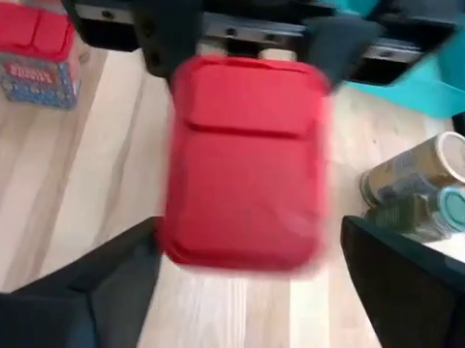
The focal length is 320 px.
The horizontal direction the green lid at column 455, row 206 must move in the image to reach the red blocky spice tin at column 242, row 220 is left.
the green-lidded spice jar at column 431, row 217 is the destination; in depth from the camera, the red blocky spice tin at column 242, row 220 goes farther
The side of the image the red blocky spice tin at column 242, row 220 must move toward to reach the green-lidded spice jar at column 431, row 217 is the right.
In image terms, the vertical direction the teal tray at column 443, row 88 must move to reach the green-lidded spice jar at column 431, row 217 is down.
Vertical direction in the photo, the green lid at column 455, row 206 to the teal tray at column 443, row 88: up.
